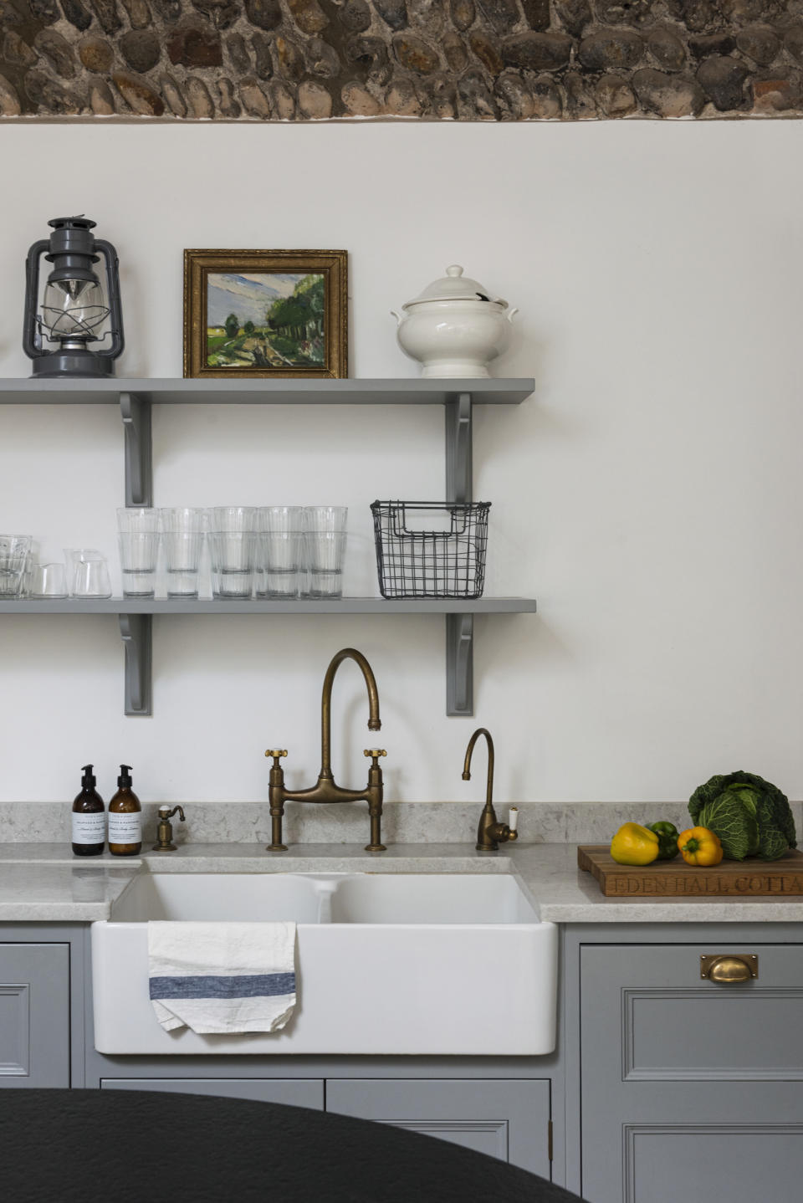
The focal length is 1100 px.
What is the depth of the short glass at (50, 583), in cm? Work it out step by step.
Opposite edges: (30, 581), (66, 581)
Real span ≈ 7.7 cm
Span in the image = 66 - 30 = 36 px
Depth = focal length · real span / span in the image = 1100 · 7.7 / 36 = 235.3 cm
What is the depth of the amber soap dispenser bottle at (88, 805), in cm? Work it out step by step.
Opposite edges: (88, 764), (88, 856)
Real span ≈ 18.9 cm
Span in the image = 856 - 764 = 92 px
Depth = focal length · real span / span in the image = 1100 · 18.9 / 92 = 226.0 cm
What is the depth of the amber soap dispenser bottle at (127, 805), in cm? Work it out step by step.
Opposite edges: (124, 764), (124, 856)
Real span ≈ 19.0 cm
Span in the image = 856 - 764 = 92 px
Depth = focal length · real span / span in the image = 1100 · 19.0 / 92 = 227.2 cm
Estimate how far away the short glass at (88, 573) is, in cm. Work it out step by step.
Opposite edges: (87, 549), (87, 598)
Real span ≈ 10.3 cm
Span in the image = 598 - 549 = 49 px
Depth = focal length · real span / span in the image = 1100 · 10.3 / 49 = 231.2 cm
